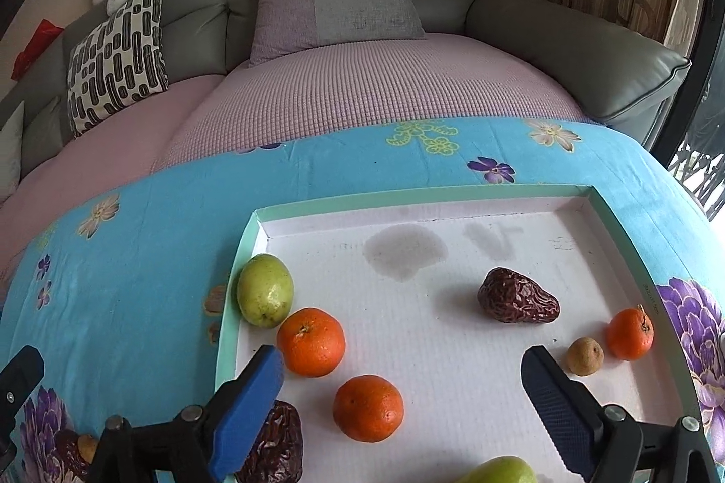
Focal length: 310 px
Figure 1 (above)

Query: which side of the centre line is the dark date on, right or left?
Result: right
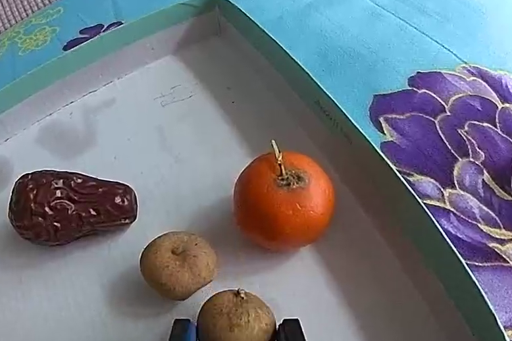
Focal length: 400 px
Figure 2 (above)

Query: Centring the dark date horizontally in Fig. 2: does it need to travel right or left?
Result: right
